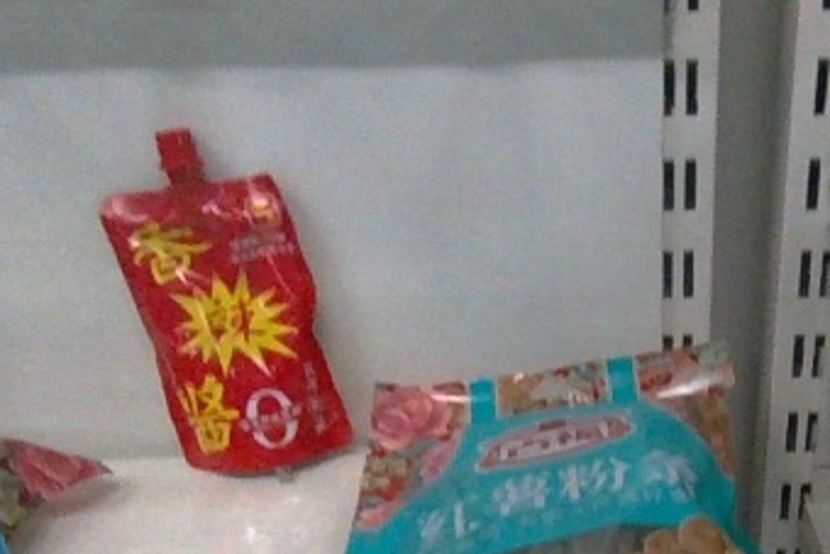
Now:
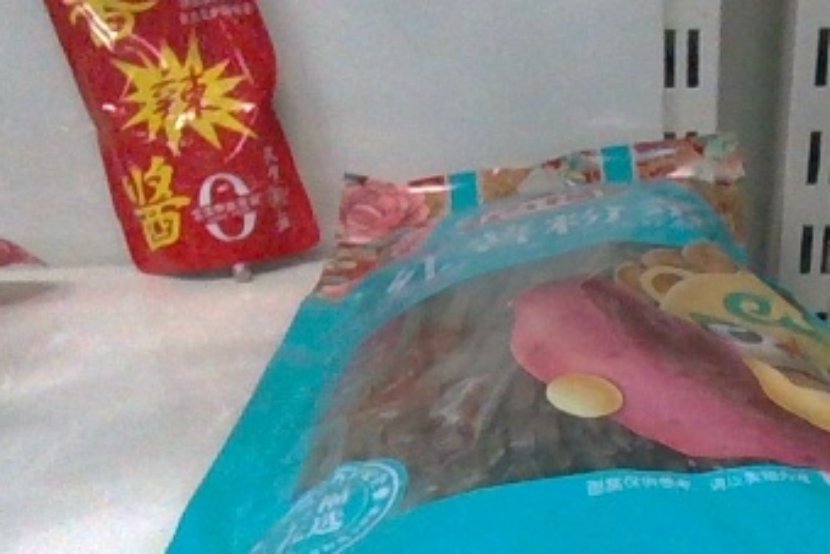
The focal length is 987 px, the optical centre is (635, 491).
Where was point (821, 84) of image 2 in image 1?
[804, 295]
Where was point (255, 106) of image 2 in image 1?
[296, 329]
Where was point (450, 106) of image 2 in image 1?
[470, 321]
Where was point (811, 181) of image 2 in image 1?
[796, 375]
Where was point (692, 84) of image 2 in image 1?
[687, 295]
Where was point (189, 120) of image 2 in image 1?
[238, 344]
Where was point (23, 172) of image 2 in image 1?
[87, 380]
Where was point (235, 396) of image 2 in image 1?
out of view
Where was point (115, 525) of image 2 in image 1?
out of view
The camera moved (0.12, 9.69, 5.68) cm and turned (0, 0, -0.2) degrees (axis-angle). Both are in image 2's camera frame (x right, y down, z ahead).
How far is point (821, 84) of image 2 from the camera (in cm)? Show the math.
Match in image 1: (804, 295)
Lens distortion: small
With the camera's turn undone = (804, 295) rotated by (0, 0, 0.2) degrees = (805, 296)
Shift in y = 296 - 84 = 212 px
Pixels from centre = 296 - 491 = -195 px
Depth = (focal length * move down - pixels from centre * move ahead) / shift = (987 * 9.69 - (-195) * 5.68) / 212 = (9564.03 - (-1107.6)) / 212 = 10671.63 / 212 = 50.3 cm
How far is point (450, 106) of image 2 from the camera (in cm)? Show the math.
Match in image 1: (470, 321)
Lens distortion: small
With the camera's turn undone = (470, 321) rotated by (0, 0, 0.2) degrees = (471, 320)
Shift in y = 320 - 106 = 214 px
Pixels from centre = 320 - 491 = -171 px
Depth = (focal length * move down - pixels from centre * move ahead) / shift = (987 * 9.69 - (-171) * 5.68) / 214 = (9564.03 - (-971.28)) / 214 = 10535.31 / 214 = 49.2 cm
